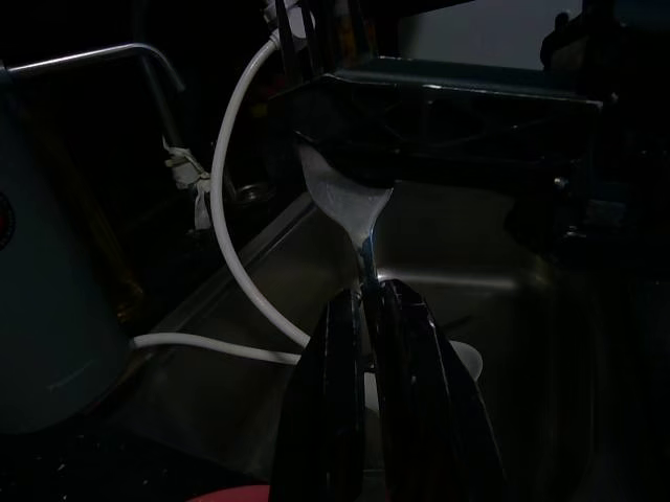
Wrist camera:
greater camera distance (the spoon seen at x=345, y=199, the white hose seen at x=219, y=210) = white hose
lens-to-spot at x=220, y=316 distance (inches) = 17.6
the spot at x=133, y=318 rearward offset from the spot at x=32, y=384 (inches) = 4.9
